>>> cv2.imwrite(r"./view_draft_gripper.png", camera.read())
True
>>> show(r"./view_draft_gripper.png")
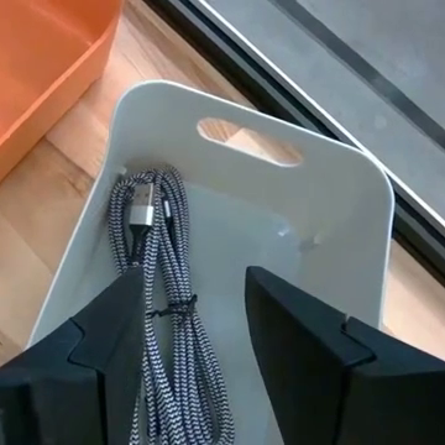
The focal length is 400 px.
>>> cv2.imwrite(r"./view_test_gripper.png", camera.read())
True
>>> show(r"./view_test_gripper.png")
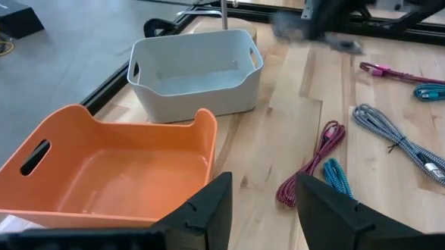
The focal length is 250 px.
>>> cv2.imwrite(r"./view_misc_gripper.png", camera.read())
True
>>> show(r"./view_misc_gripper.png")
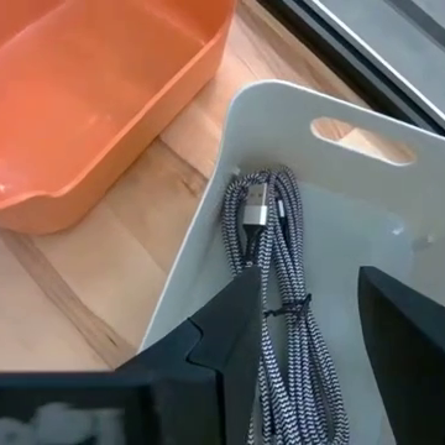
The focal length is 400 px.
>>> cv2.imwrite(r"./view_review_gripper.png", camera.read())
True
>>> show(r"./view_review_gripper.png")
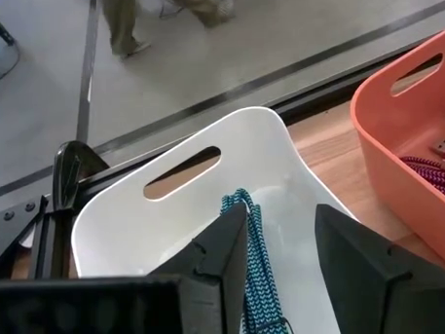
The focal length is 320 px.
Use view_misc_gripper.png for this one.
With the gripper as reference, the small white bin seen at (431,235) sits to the right.
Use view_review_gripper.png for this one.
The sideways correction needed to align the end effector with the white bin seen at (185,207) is 5.9 centimeters left.
